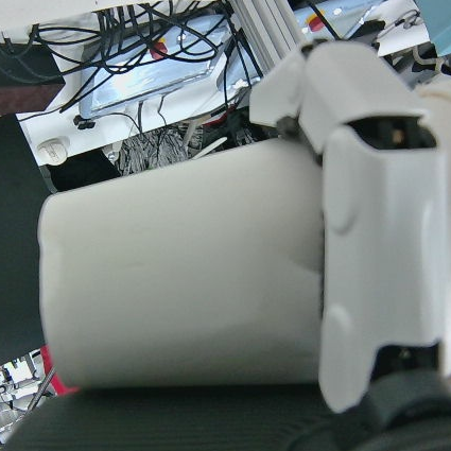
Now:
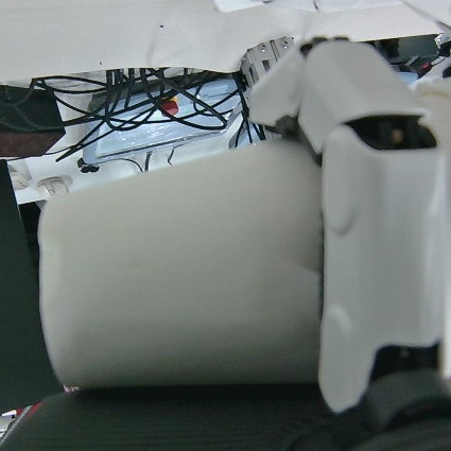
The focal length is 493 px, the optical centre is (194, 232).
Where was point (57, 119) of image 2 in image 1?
[57, 69]
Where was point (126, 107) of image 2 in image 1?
[120, 50]
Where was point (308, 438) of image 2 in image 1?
on the gripper
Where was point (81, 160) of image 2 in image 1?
[77, 117]
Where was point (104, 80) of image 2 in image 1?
[96, 26]
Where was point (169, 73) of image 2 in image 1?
[158, 8]
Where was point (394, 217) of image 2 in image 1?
moved
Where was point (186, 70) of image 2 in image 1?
[173, 5]
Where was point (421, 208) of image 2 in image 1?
moved
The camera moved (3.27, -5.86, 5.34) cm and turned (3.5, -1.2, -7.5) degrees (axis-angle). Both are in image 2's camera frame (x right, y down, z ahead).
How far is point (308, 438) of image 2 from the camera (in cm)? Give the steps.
Same point in image 1: it moves with the camera, so can't triangulate
Depth by eye: about 9.0 cm
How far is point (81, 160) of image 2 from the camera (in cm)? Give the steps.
Same point in image 1: (77, 117)
Lens distortion: small
Without the rotation = (77, 117) rotated by (-3.5, 1.2, 7.5) degrees = (103, 135)
Disparity in y = 135 - 160 = -25 px
Pixels from centre = 135 - 232 = -97 px
Depth = (focal length * move down - pixels from centre * move ahead) / disparity = (493 * (-5.86) - (-97) * 5.34) / (-25) = (-2888.98 - (-517.98)) / (-25) = -2371 / (-25) = 94.8 cm
